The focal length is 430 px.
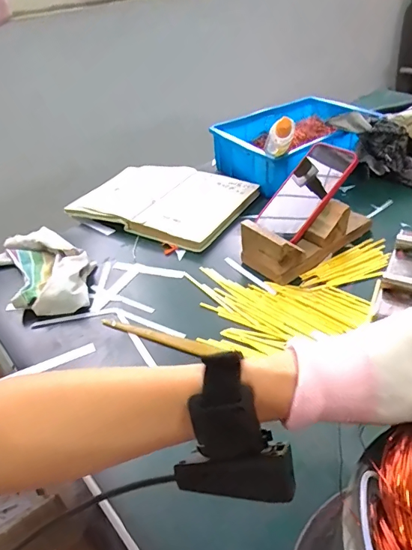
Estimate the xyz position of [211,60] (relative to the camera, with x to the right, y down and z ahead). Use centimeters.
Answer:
(2.2, -84.2, 167.5)

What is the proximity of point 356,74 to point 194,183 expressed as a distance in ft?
5.140

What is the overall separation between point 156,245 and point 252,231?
174 millimetres

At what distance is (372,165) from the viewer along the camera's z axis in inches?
31.21

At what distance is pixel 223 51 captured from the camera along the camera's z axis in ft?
5.454

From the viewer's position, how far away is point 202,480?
0.857ft

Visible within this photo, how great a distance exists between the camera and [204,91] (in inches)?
70.87

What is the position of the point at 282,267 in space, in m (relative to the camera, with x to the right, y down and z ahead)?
(0.100, -0.009, 0.556)

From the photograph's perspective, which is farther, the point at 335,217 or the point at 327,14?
the point at 327,14

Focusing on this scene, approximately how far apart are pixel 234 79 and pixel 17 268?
150.5 cm

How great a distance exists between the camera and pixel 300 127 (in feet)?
2.792

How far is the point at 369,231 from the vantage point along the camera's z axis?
0.658 m

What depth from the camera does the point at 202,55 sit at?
1623 mm

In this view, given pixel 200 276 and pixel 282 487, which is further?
pixel 200 276

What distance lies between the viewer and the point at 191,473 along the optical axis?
0.264 meters

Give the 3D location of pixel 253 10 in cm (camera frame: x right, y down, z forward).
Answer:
(17.7, -98.1, 158.6)

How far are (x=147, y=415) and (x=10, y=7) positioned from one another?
0.985m

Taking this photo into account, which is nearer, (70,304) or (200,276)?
(70,304)

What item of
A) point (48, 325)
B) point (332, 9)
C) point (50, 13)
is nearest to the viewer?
point (48, 325)

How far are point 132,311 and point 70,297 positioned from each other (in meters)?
0.082

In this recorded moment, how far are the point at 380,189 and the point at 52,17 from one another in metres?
0.837

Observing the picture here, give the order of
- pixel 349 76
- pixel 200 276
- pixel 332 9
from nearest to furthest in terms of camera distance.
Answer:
pixel 200 276
pixel 332 9
pixel 349 76

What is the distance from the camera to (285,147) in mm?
655
